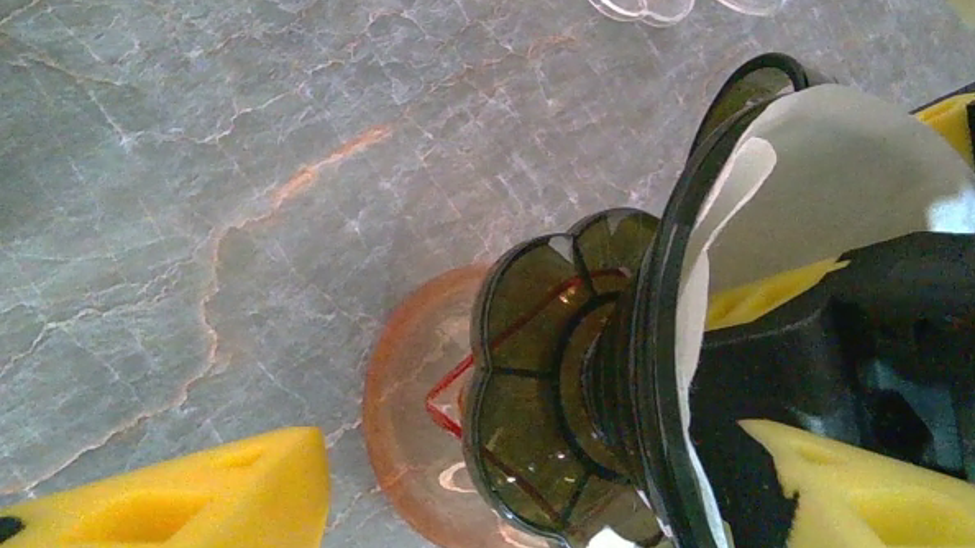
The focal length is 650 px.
(1) Pretend the robot grabs the tilted dark dripper at (558, 397) and brings it to the orange saucer at (402, 430). Does the gripper carry it left or right in the frame?
Solution: left
(2) where is the white coffee filter at (837, 176) relative to the orange saucer at (402, 430) in camera left/right, up/down, forward/back terms? A rough figure will do.
Solution: right by 4 inches, up by 3 inches, back by 4 inches
(3) To bring the tilted dark dripper at (558, 397) over to the white coffee filter at (837, 176), does the robot need to move it down or up in the image?
Solution: up
